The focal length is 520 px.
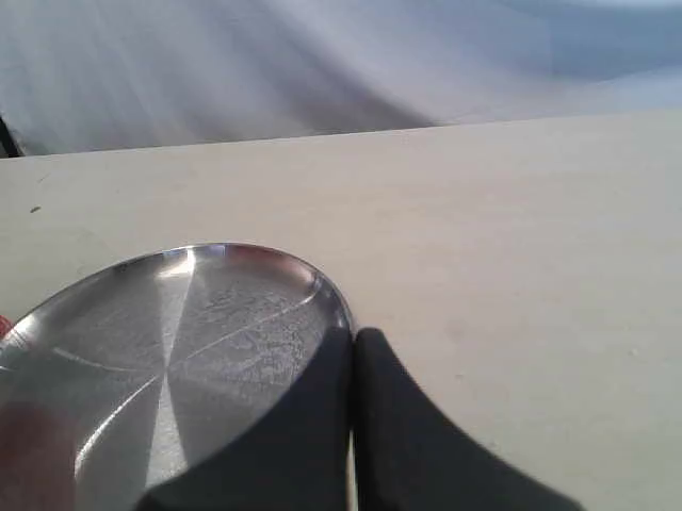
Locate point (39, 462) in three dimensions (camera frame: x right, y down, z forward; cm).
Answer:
(-17.6, 13.5, 31.0)

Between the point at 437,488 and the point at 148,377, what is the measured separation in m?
0.34

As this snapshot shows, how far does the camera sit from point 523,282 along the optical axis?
0.42 m

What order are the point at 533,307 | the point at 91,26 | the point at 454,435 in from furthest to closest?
the point at 91,26 → the point at 533,307 → the point at 454,435

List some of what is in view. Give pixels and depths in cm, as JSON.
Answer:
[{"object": "tray", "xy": [193, 319], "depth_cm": 40.8}]

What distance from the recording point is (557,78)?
3.107ft

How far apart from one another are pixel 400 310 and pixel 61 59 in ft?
3.14

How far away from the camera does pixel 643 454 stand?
28.9cm

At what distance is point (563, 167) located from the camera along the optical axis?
1.855 feet

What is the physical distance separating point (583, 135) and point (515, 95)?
38.2 centimetres

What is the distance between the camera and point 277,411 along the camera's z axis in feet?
0.26

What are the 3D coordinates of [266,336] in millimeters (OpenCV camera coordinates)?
(-53, 76, 384)

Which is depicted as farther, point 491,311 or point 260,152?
point 260,152

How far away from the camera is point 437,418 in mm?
79

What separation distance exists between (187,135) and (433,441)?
43.23 inches

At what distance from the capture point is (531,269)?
1.404 ft

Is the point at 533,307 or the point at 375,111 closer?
the point at 533,307

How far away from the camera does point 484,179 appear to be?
0.56m
